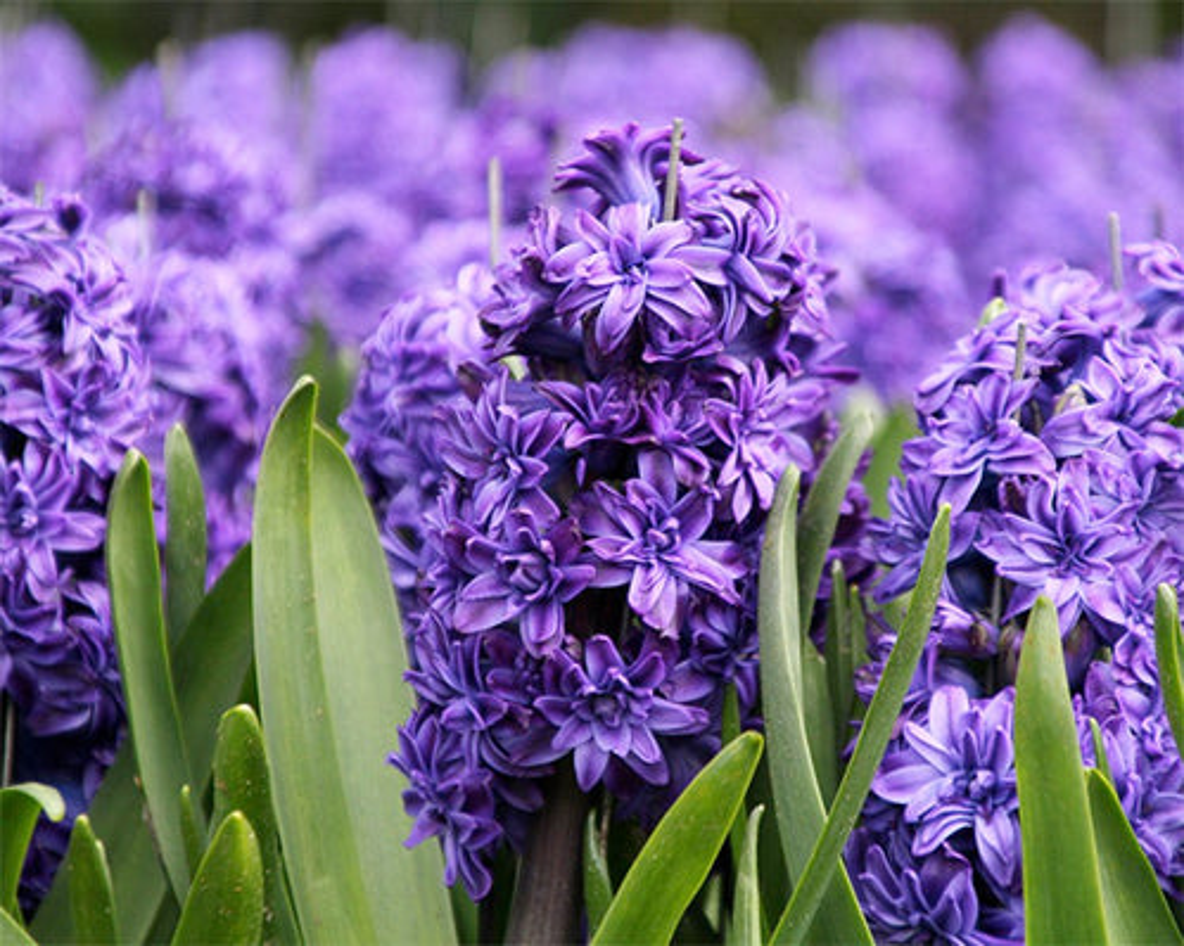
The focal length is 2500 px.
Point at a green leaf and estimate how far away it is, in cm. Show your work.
Pixel: (145, 660)
Edges: (131, 451), (179, 897)
Apparent size = √((179 − 131)² + (897 − 451)²) = 449 px
Actual size ≈ 8.8 cm
Distance = focal length × actual size / apparent size = 2500 × 8.8 / 449 = 49.0 cm
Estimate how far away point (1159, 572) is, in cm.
47.0
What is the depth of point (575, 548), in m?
0.457
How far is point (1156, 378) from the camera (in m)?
0.478
